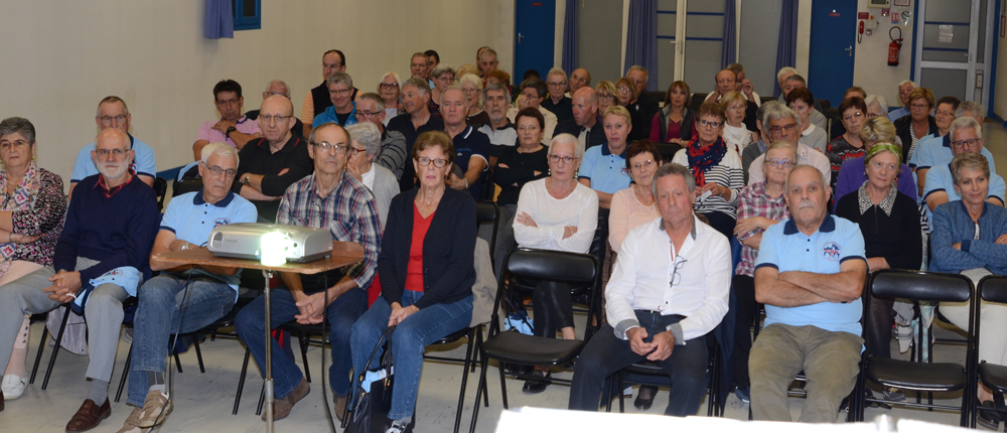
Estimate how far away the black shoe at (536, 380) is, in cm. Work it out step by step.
Edges: (524, 382), (550, 382)
Real size across the view ≈ 12.2 cm
Size in the image = 550 - 524 = 26 px
Focal length ≈ 820 px
Distance from the camera = focal length · real size / size in the image = 820 · 12.2 / 26 = 384.8 cm
